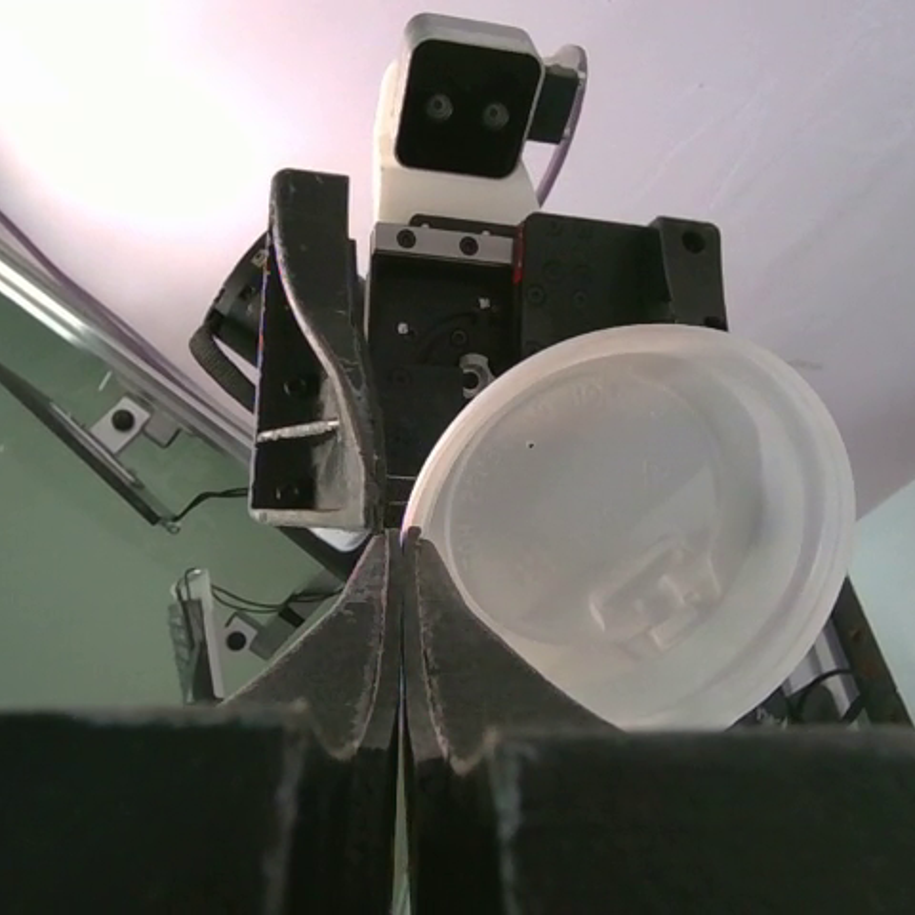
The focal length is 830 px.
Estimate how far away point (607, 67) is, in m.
0.64
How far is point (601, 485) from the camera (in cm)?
15.4
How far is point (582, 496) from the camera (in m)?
0.15
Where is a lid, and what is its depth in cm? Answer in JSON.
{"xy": [635, 525], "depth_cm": 15.6}
